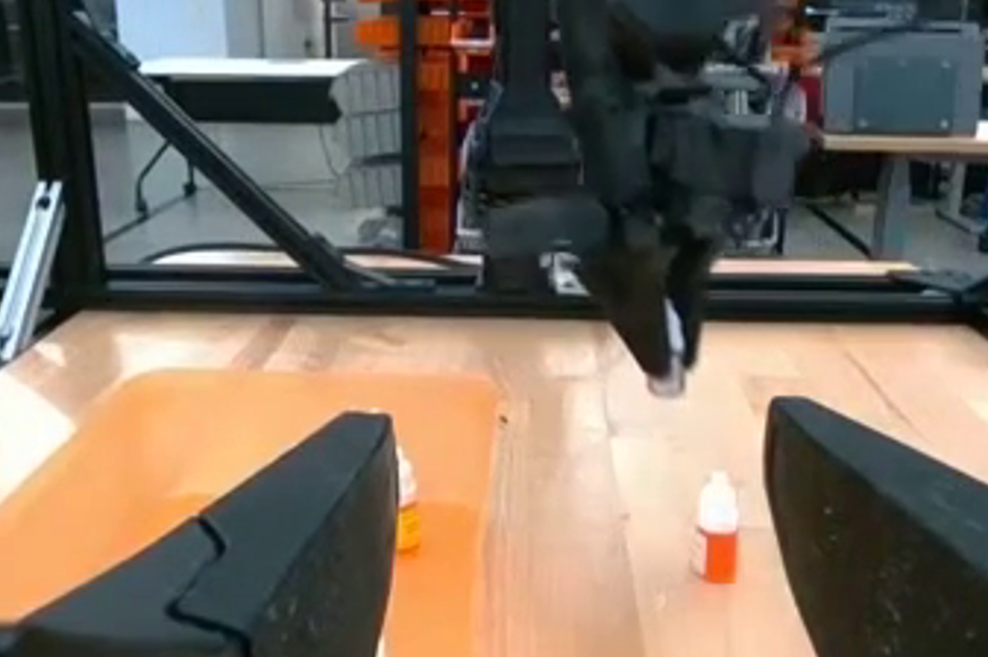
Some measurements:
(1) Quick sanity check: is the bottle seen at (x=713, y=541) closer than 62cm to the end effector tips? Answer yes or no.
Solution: Yes.
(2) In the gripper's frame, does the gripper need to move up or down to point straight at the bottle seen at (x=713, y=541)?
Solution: Down.
